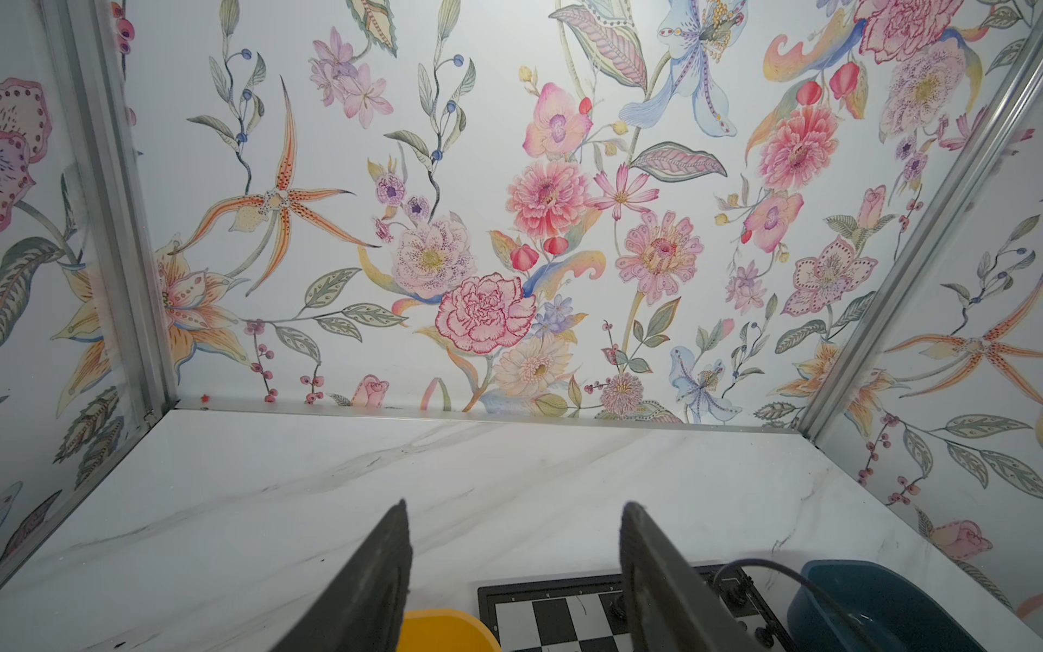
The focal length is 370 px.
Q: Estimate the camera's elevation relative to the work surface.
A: 38.4 centimeters
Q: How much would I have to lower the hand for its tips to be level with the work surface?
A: 30.2 centimeters
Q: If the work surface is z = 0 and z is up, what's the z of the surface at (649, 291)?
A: 22.5 centimeters
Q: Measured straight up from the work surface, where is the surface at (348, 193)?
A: 29.2 centimeters
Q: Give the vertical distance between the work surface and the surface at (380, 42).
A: 45.7 centimeters
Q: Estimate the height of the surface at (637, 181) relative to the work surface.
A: 38.1 centimeters
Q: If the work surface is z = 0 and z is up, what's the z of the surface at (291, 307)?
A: 13.2 centimeters
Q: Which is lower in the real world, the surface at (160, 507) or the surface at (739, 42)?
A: the surface at (160, 507)
